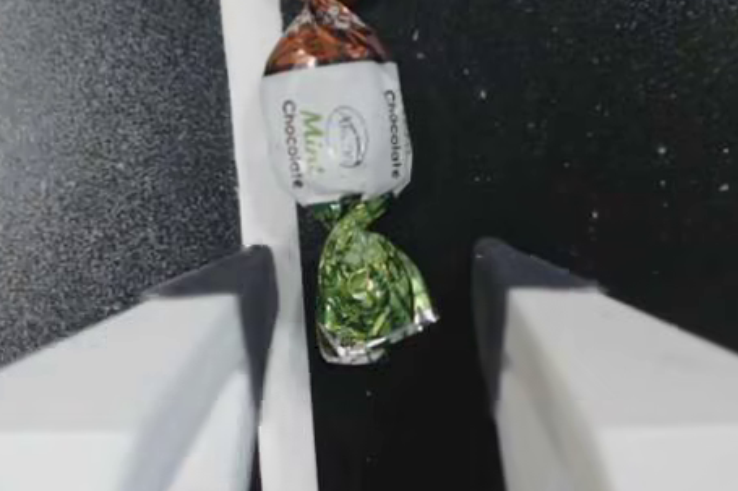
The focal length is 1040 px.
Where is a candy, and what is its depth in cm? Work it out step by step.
Position in the image: (331, 93)
Edges: (269, 148), (405, 124)
Apparent size = √((405 - 269)² + (148 - 124)²) = 138 px
Actual size ≈ 1.9 cm
Depth = focal length · actual size / apparent size = 1040 · 1.9 / 138 = 14.3 cm
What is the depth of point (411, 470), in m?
0.16
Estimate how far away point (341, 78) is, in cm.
13.9
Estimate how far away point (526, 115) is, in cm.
15.7
